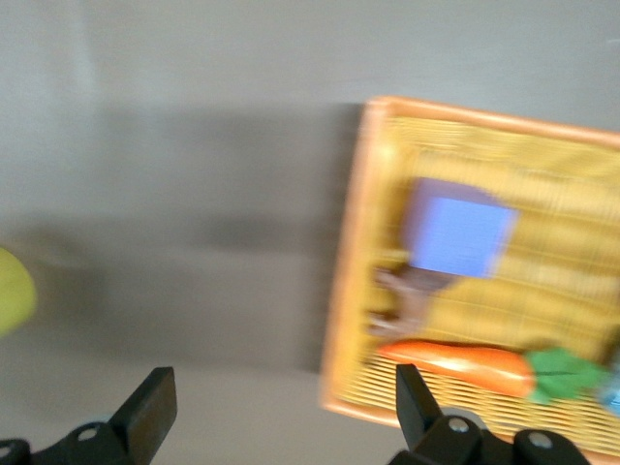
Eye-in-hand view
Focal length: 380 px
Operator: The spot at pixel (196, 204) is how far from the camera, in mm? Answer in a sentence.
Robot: Its depth is about 373 mm.
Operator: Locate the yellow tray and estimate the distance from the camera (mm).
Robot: (353, 252), 301 mm
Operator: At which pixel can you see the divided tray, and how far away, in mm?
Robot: There isn't a divided tray in this view.
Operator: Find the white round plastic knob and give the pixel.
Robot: I'd need a view that shows the white round plastic knob, and this one doesn't.
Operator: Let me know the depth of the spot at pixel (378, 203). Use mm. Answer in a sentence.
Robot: The depth is 336 mm.
